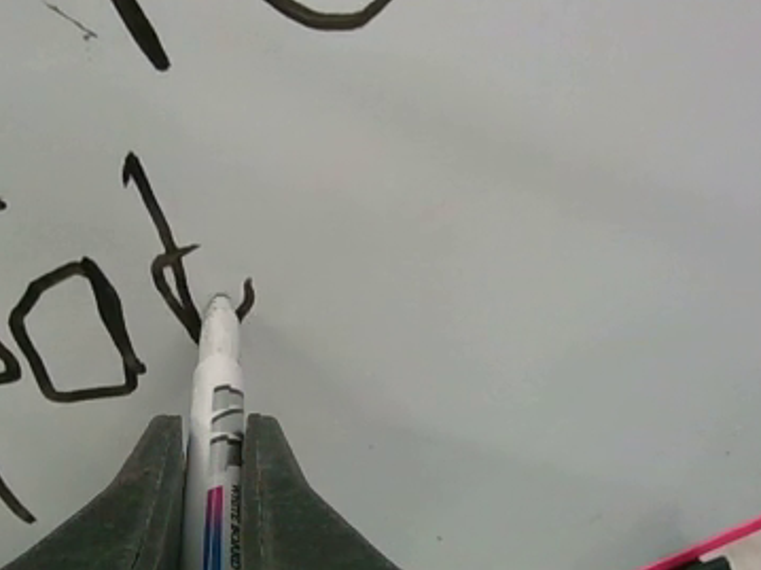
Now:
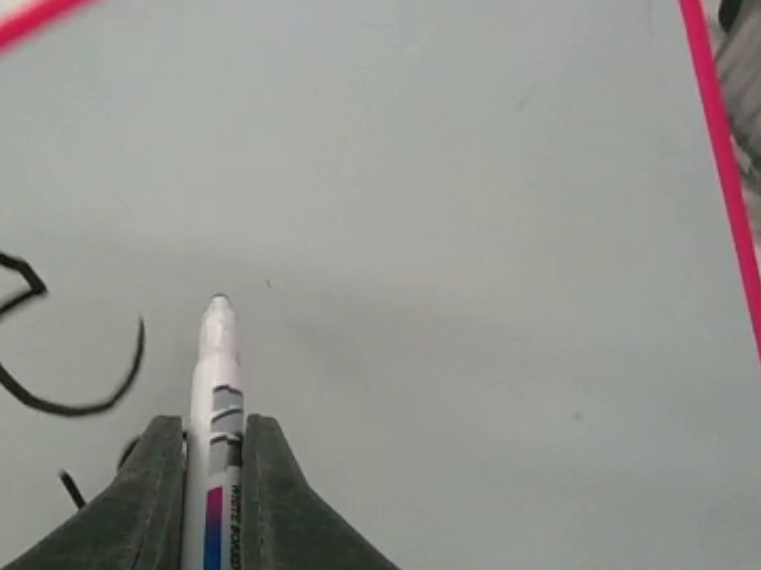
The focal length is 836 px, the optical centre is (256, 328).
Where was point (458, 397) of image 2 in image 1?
[760, 92]
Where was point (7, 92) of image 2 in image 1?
out of view
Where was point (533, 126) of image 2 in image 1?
out of view
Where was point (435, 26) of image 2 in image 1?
out of view
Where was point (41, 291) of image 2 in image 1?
out of view
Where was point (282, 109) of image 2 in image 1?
out of view
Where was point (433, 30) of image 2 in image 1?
out of view
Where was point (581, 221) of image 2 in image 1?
out of view
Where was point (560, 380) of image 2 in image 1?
out of view
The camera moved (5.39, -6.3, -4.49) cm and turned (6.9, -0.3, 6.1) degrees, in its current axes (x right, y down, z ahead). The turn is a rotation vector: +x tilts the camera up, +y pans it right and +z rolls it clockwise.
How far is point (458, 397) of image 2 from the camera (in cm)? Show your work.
In image 1: (760, 92)
Lens distortion: too large to triangulate
Estimated depth: about 24.0 cm
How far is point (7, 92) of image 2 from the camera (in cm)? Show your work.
In image 1: out of view, so can't triangulate
Estimated depth: about 18.1 cm
